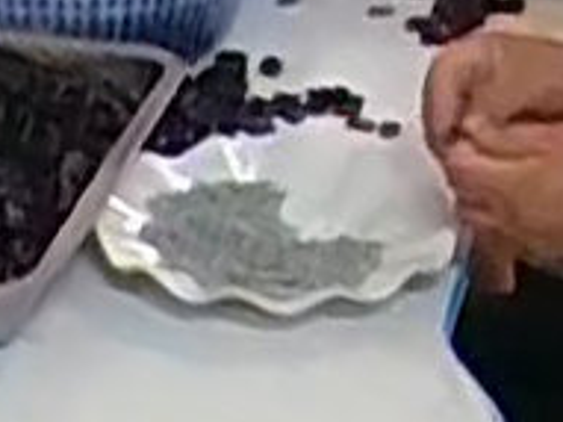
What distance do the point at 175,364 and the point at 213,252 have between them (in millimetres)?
67

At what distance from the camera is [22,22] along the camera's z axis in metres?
1.23

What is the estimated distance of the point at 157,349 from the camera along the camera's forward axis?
977 millimetres

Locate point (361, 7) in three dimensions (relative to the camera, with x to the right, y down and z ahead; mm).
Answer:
(57, -148, 1427)

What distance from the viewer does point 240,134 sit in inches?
46.18

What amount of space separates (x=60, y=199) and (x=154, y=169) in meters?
0.09

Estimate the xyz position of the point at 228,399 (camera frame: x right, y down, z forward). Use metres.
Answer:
(-0.027, 0.095, 0.978)

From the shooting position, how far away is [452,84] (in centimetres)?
103.1

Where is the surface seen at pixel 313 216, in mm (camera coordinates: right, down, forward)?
(17, 3, 1055)

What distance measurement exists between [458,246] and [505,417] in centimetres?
14.1

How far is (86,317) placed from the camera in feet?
3.23

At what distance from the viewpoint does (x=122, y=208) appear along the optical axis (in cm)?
103.9

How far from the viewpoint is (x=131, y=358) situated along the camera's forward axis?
984 millimetres

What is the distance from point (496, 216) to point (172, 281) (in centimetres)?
16.6

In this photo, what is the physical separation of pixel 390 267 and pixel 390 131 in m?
0.21

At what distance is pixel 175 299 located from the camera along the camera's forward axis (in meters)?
0.97

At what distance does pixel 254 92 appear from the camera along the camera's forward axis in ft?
4.12
